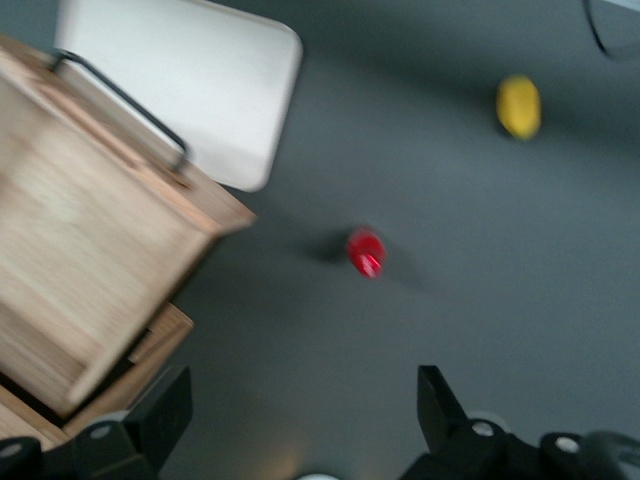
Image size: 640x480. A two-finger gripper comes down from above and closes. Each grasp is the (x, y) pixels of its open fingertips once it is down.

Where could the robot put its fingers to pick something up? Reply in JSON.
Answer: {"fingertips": [[346, 246], [388, 268]]}

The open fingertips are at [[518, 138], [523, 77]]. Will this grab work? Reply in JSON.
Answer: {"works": true}

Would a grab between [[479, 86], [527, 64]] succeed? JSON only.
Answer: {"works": false, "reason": "misses"}

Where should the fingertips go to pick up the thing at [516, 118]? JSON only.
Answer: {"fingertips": [[490, 110], [539, 113]]}

